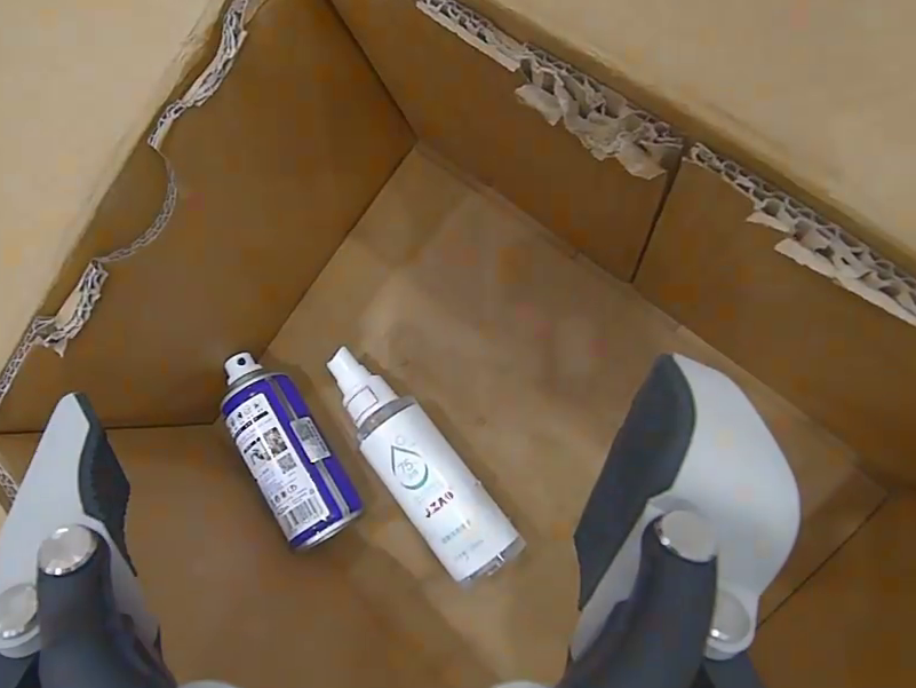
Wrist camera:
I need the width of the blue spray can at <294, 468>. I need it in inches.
About 1.6 inches.
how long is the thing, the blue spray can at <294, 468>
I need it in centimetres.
around 11.6 centimetres
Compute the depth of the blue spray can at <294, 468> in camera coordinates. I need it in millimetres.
286 millimetres or so.
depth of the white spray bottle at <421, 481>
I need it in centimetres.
26.4 centimetres.
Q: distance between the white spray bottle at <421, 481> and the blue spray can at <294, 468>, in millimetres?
About 67 millimetres.
